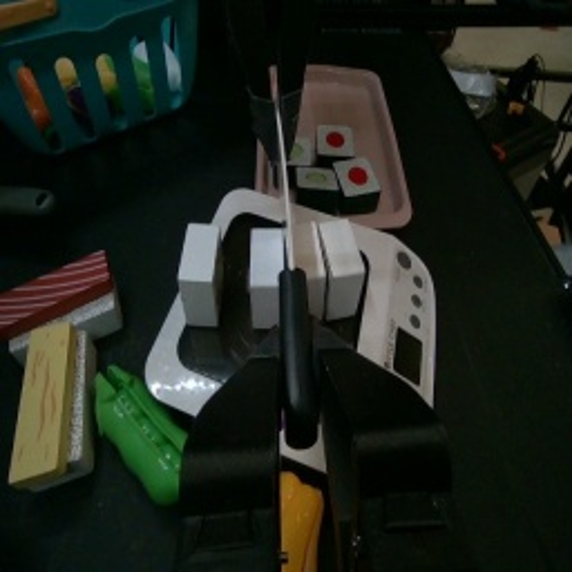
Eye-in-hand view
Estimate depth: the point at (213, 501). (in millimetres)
70 mm
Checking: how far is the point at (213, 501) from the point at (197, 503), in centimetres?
0.3 cm
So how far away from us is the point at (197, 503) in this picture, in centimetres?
7.0 cm
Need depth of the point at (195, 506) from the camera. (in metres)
0.070 m
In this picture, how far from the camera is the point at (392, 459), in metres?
0.071 m
